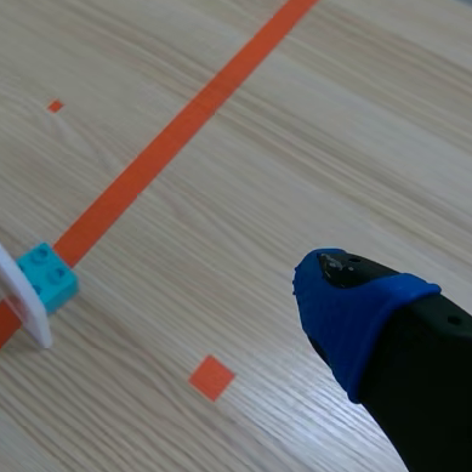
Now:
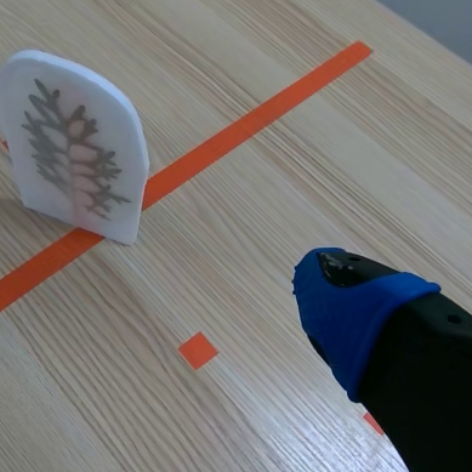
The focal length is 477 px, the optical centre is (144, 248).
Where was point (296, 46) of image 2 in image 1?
[241, 1]
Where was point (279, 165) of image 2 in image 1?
[254, 139]
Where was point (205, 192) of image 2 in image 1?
[178, 188]
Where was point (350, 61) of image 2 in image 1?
[302, 6]
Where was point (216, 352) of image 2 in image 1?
[233, 375]
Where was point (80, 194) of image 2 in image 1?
moved
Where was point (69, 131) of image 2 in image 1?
moved
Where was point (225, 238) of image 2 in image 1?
[212, 237]
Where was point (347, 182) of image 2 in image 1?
[332, 144]
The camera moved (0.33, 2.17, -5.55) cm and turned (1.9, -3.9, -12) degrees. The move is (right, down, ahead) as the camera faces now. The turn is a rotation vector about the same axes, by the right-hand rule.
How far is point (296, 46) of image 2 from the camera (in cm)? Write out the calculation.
Match in image 1: (241, 1)
Lens distortion: small
Without the rotation = (241, 1) rotated by (-1.9, 3.9, 12) degrees = (321, 45)
Disparity in x = 321 - 296 = 25 px
Pixels from centre = 321 - 144 = 177 px
Depth = (focal length * move right - pixels from centre * move ahead) / disparity = (477 * 0.33 - 177 * (-5.55)) / 25 = (157.41 - (-982.35)) / 25 = 1139.76 / 25 = 45.6 cm
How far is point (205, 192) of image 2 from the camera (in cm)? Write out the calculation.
Match in image 1: (178, 188)
Lens distortion: small
Without the rotation = (178, 188) rotated by (-1.9, 3.9, 12) degrees = (221, 215)
Disparity in y = 215 - 192 = 23 px
Pixels from centre = 215 - 248 = -33 px
Depth = (focal length * move down - pixels from centre * move ahead) / disparity = (477 * 2.17 - (-33) * (-5.55)) / 23 = (1035.09 - 183.15) / 23 = 851.94 / 23 = 37.0 cm
